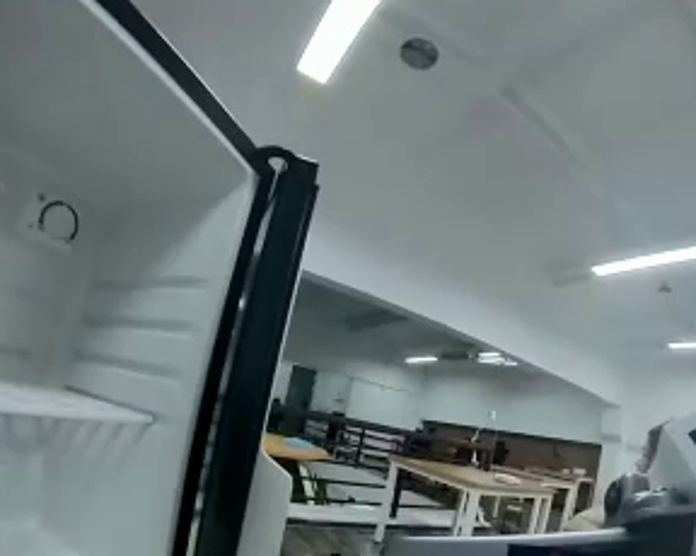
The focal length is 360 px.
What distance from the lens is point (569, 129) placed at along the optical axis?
10.071ft

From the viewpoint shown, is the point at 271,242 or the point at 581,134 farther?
the point at 581,134

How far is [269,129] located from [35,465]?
3287 mm

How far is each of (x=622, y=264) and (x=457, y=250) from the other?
182.0 cm

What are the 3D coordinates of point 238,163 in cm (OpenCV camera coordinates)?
(-9.6, -10.5, 32.8)

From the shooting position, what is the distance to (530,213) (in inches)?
153.76

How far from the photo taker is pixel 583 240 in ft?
13.29

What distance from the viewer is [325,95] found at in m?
3.05

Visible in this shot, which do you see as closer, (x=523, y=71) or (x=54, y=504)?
(x=54, y=504)

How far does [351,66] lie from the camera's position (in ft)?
9.41

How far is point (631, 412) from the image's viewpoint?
4793 millimetres

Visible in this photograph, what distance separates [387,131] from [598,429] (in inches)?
207.74

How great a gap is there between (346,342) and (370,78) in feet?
9.79

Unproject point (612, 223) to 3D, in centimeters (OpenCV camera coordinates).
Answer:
(295.2, -75.1, 377.7)

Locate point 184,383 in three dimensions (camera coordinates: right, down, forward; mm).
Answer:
(-134, 82, 274)

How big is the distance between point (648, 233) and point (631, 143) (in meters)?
1.36

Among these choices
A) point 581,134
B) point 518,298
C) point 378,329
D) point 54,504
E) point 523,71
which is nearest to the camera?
point 54,504

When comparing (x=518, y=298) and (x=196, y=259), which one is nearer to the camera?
(x=196, y=259)

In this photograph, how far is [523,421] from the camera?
4905 mm

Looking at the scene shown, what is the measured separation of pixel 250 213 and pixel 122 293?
15.4cm

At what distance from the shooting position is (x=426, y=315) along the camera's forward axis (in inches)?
143.92

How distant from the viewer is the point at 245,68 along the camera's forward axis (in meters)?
2.81

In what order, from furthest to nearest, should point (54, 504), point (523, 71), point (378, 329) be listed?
point (378, 329), point (523, 71), point (54, 504)
